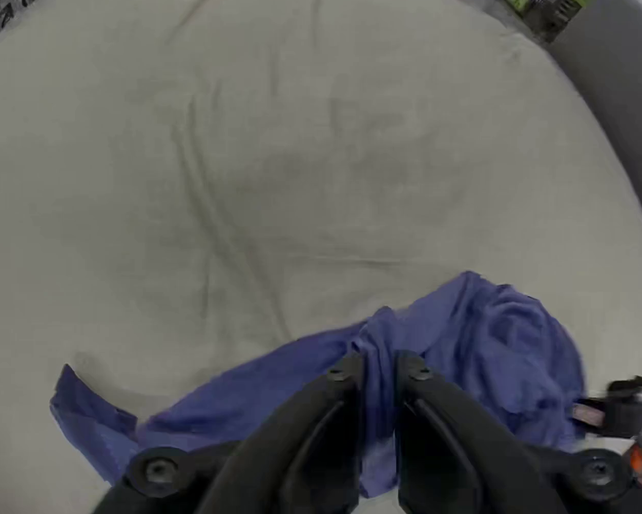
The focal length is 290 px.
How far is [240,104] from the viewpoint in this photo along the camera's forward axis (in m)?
0.318

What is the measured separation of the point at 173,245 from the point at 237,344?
10.5 centimetres

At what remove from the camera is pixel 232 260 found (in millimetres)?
257

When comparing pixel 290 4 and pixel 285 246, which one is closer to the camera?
pixel 285 246

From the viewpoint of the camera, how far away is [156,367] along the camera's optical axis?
21.3cm

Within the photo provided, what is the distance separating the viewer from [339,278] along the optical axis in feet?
0.890

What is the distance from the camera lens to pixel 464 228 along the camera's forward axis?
1.057ft

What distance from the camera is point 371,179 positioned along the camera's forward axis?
0.318 metres

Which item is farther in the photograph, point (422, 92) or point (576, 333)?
point (422, 92)

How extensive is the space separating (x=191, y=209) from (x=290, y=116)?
0.162m

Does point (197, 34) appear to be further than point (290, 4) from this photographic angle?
No

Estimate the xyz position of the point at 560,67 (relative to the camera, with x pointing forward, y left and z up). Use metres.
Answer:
(0.762, -0.998, 0.806)

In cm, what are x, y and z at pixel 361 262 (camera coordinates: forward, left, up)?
(28.1, -4.0, -0.6)

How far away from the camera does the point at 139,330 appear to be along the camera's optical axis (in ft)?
0.720

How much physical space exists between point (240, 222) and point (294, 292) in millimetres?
84

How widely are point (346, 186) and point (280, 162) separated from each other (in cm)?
7.6

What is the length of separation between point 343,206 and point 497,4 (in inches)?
222.05

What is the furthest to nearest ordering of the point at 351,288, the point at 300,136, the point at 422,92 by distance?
1. the point at 422,92
2. the point at 300,136
3. the point at 351,288

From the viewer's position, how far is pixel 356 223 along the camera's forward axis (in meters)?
0.295

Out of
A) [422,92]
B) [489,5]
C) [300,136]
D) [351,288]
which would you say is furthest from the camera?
[489,5]

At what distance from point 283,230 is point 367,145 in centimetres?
15.4

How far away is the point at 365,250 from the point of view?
287 millimetres

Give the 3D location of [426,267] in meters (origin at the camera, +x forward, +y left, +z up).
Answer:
(0.293, -0.110, -0.012)
